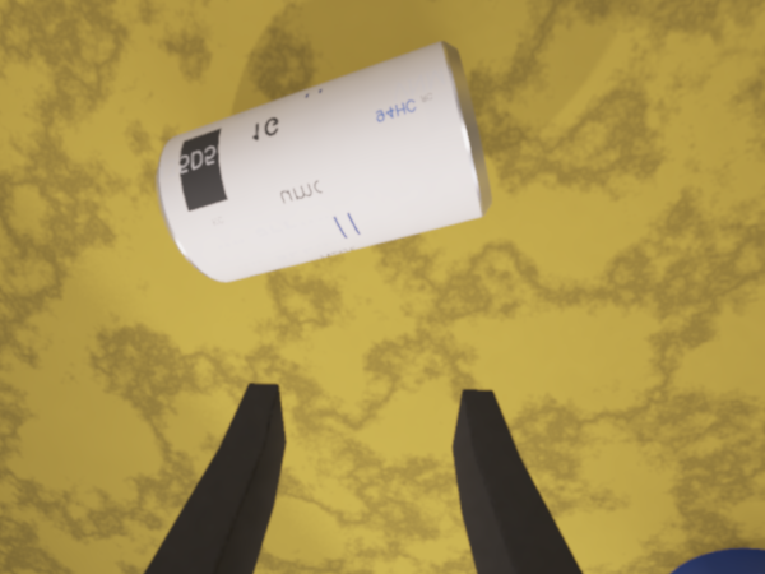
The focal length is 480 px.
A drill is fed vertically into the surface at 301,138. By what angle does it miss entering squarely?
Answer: approximately 32 degrees
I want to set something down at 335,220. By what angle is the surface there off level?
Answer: approximately 23 degrees
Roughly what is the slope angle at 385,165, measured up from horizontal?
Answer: approximately 2 degrees
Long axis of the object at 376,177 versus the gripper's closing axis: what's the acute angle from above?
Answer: approximately 19 degrees
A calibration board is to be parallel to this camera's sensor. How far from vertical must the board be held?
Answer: approximately 65 degrees
